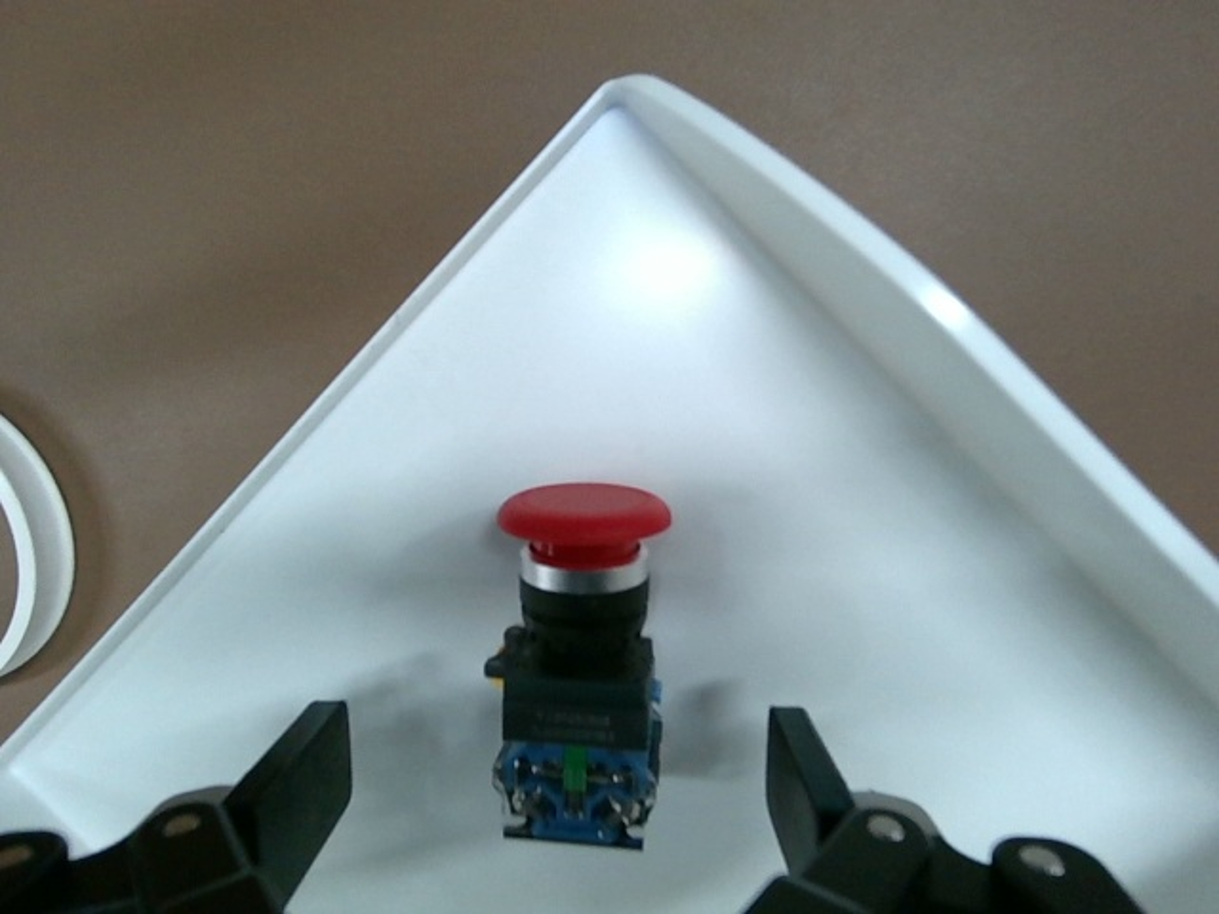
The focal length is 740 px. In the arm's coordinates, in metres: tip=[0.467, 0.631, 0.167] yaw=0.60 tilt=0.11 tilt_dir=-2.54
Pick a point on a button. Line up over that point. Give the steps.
Button: at (576, 657)
Where the gripper would land: (571, 711)
Gap right in the picture ~ 0.000 m
Gap up in the picture ~ 0.011 m
Picture right, in the arm's axes = (cos(yaw), sin(yaw)) = (cos(0.60), sin(0.60)) = (0.825, 0.565)
Picture up, in the arm's axes = (-sin(yaw), cos(yaw)) = (-0.565, 0.825)
Move = gap right * picture right + gap up * picture up = 0.000 * (0.825, 0.565) + 0.011 * (-0.565, 0.825) = (-0.006, 0.009) m
New position = tip + move = (0.467, 0.631) + (-0.006, 0.009) = (0.461, 0.640) m
Distance to move = sqrt((-0.006)**2 + 0.009**2) = 0.011 m
Lined up already (within 0.02 m)? 0.011 < 0.02, so yes
